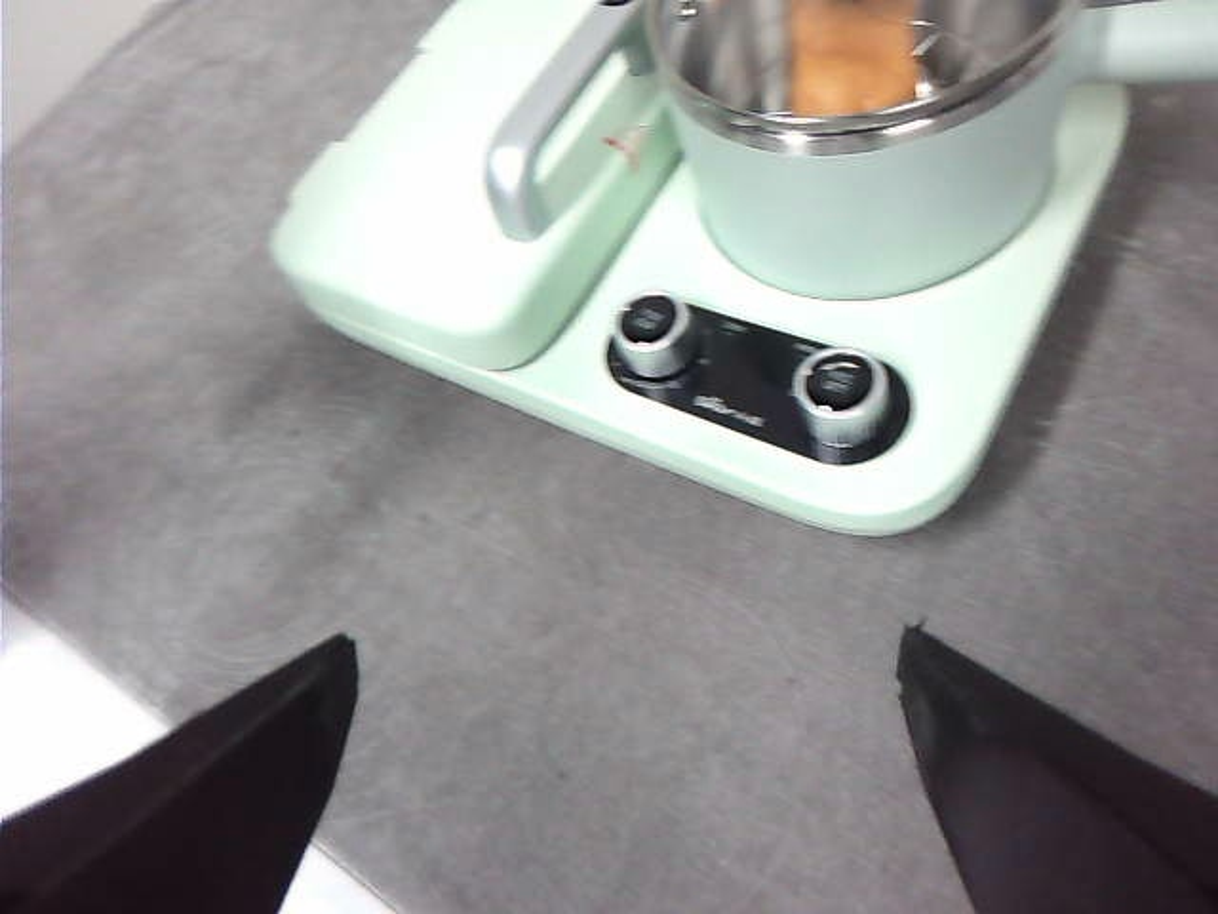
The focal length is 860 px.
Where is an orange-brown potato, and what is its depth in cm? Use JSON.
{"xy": [851, 58], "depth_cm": 31.9}
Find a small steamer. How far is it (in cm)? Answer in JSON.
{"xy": [876, 200], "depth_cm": 31.7}
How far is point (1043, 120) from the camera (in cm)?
31.5
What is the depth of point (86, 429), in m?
0.545
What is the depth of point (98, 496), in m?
0.512
